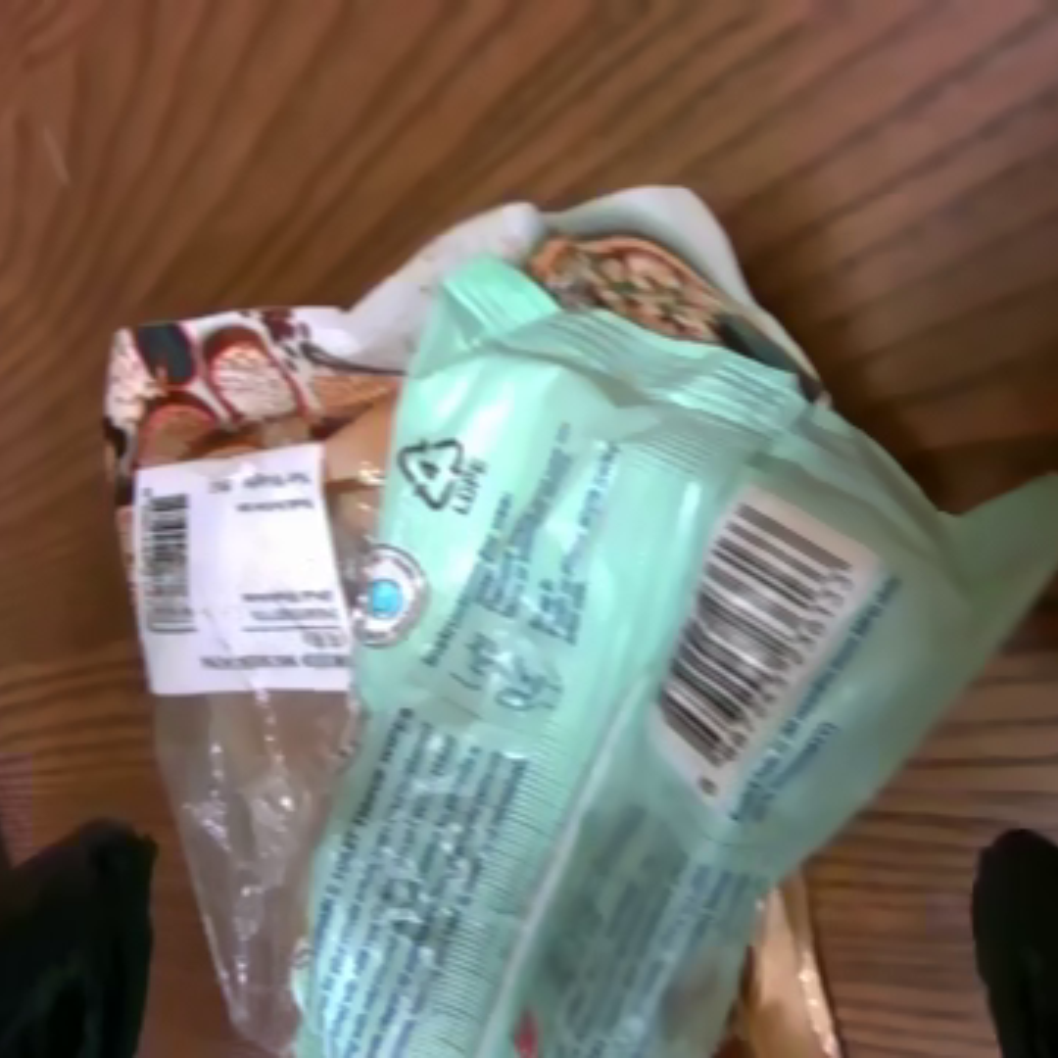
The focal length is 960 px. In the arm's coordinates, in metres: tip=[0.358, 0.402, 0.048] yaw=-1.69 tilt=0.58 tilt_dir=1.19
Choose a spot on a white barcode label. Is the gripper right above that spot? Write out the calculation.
White barcode label: at (789, 574)
Spot straight below the gripper: (628, 832)
Error right in the picture ≈ 0.013 m
Error up in the picture ≈ 0.030 m
Picture right, in the arm's axes = (cos(yaw), sin(yaw)) = (cos(-1.69), sin(-1.69)) = (-0.119, -0.993)
Picture up, in the arm's axes = (-sin(yaw), cos(yaw)) = (0.993, -0.119)
Move = error right × picture right + error up × picture up = 0.013 × (-0.119, -0.993) + 0.030 × (0.993, -0.119) = (0.028, -0.016) m
Goal = tip + move = (0.358, 0.402) + (0.028, -0.016) = (0.386, 0.386) m
Length of the move = √(0.028² + (-0.016)²) = 0.032 m
Lined up (within 0.02 m)? 0.032 ≥ 0.02, so no
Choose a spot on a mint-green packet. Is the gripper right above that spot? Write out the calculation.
Mint-green packet: at (686, 615)
Spot straight below the gripper: (628, 832)
Error right in the picture ≈ 0.002 m
Error up in the picture ≈ 0.023 m
Picture right, in the arm's axes = (cos(yaw), sin(yaw)) = (cos(-1.69), sin(-1.69)) = (-0.119, -0.993)
Picture up, in the arm's axes = (-sin(yaw), cos(yaw)) = (0.993, -0.119)
Move = error right × picture right + error up × picture up = 0.002 × (-0.119, -0.993) + 0.023 × (0.993, -0.119) = (0.023, -0.005) m
Goal = tip + move = (0.358, 0.402) + (0.023, -0.005) = (0.381, 0.397) m
Length of the move = √(0.023² + (-0.005)²) = 0.024 m
Lined up (within 0.02 m)? 0.024 ≥ 0.02, so no
